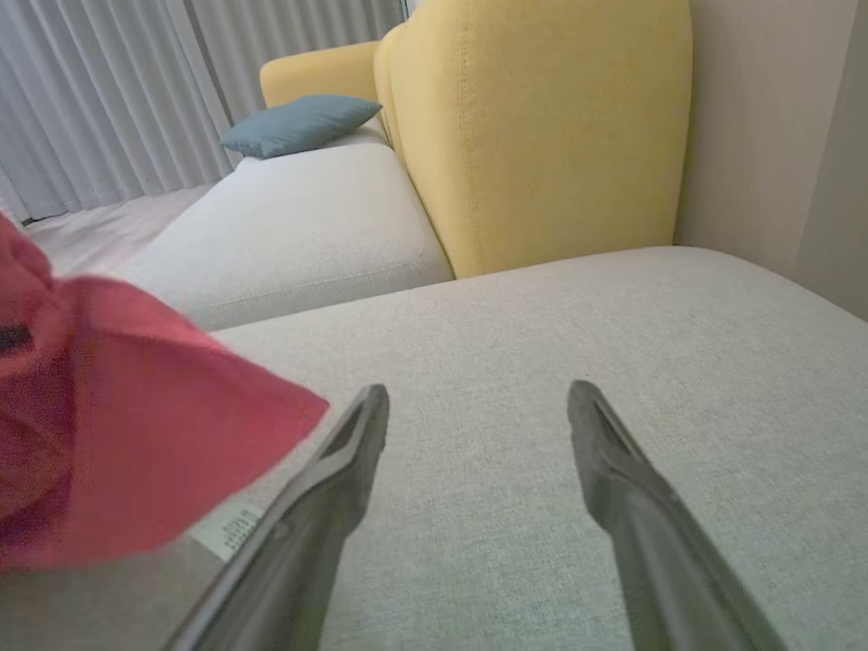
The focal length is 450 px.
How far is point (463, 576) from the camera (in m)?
0.202
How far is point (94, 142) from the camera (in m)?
3.064
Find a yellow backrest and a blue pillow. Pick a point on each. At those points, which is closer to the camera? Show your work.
Yellow backrest: at (536, 89), depth: about 48.0 cm
Blue pillow: at (299, 125), depth: about 151.6 cm
Comparison: 48.0 < 151.6
Answer: yellow backrest
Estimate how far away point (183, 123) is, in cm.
311.9
